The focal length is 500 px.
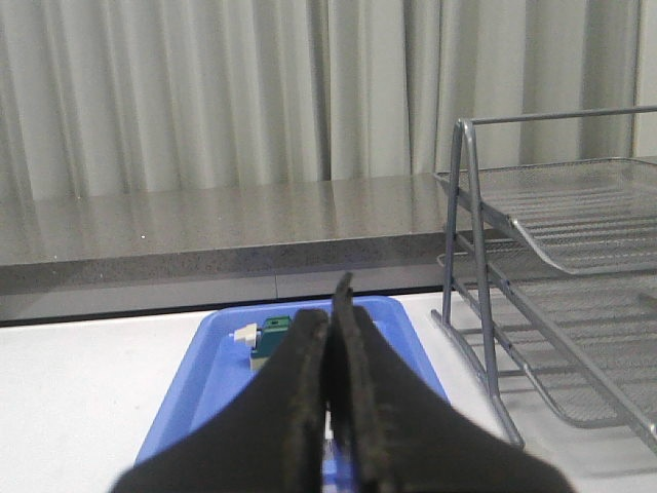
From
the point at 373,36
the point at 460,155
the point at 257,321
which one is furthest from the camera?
the point at 373,36

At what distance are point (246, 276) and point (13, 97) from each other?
81.6 centimetres

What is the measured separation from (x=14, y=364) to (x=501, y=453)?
707 mm

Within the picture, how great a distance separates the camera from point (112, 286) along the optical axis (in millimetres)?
748

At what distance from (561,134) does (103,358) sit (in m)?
1.072

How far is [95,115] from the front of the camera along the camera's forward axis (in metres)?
1.179

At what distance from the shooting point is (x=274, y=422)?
6.7cm

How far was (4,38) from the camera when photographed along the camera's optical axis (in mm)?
1131

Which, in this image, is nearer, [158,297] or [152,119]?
[158,297]

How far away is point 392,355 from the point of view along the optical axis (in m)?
0.088

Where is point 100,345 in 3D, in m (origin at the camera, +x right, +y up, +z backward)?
(-0.296, -0.154, -0.659)

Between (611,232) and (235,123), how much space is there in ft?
2.796

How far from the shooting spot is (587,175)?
2.343ft

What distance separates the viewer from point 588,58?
3.872ft

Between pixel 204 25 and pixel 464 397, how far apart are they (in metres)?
0.945

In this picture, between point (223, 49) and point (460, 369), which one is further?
point (223, 49)

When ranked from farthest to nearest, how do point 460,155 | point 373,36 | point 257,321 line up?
point 373,36, point 257,321, point 460,155

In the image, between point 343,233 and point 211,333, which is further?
point 343,233

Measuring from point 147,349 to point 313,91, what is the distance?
691 millimetres

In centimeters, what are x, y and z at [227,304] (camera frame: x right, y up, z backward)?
(-15.3, -11.8, -76.2)

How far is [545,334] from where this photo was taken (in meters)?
0.389

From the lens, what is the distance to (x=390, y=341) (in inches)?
24.13

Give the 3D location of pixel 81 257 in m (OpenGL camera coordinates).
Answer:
(-0.363, -0.046, -0.747)
